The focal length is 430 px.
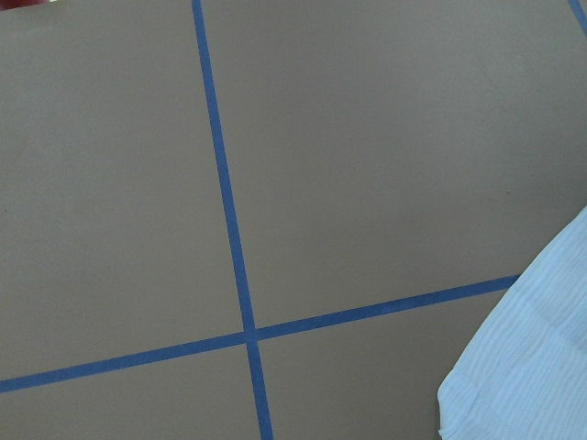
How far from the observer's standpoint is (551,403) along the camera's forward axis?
34.4 cm

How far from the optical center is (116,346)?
0.368 m

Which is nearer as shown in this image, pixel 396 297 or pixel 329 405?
pixel 329 405

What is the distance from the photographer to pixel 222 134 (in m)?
0.422

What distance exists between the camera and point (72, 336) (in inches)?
14.63

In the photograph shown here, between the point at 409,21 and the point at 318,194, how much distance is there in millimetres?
219

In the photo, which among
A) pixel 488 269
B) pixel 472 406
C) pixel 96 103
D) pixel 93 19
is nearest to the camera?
pixel 472 406

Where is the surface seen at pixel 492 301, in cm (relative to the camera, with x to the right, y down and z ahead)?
(17.3, 6.8, 37.1)

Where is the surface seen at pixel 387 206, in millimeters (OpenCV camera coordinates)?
(87, -15, 397)

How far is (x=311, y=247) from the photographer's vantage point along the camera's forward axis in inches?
15.28

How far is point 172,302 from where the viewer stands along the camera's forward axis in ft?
1.238

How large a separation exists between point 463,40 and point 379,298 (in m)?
0.286

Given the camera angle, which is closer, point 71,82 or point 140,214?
point 140,214

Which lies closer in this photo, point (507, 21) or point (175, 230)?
point (175, 230)

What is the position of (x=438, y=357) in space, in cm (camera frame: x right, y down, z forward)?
(12.2, 11.4, 35.9)

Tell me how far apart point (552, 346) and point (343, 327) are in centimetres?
17.5

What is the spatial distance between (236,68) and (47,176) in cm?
21.6

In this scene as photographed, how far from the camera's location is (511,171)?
404mm

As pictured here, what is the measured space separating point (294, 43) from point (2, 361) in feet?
1.340

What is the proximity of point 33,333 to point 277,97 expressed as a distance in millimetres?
314

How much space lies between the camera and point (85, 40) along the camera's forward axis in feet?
1.500

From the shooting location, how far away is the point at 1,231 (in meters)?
0.400

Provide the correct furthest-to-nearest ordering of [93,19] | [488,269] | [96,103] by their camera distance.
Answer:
[93,19] > [96,103] > [488,269]
